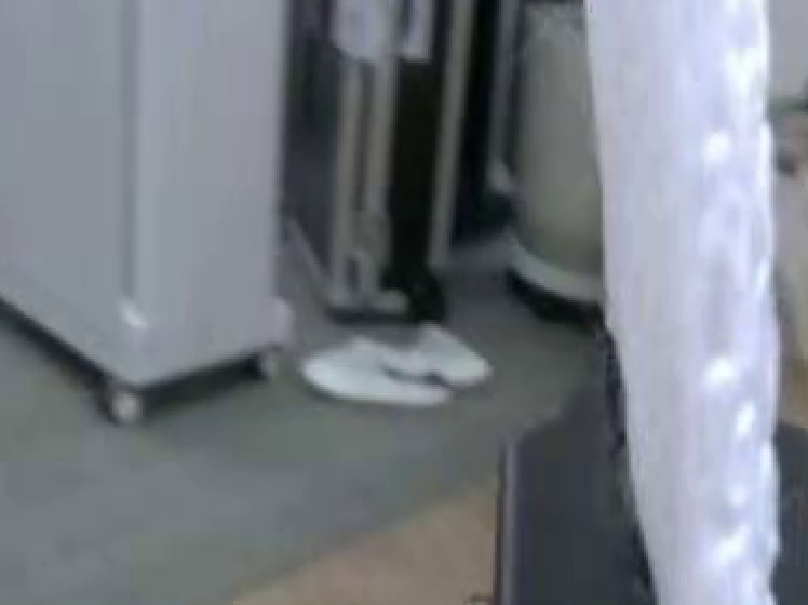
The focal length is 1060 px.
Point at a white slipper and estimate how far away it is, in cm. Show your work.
Position in the image: (353, 374)
Edge pixels: (313, 354), (440, 405)
Span in the image = sqrt((440 - 313)^2 + (405 - 354)^2) = 137 px
True span: about 23.6 cm
Depth = focal length * true span / span in the image = 1060 * 23.6 / 137 = 182.6 cm
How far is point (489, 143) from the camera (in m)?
2.56
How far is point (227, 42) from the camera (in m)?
1.65
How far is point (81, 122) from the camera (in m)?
1.62
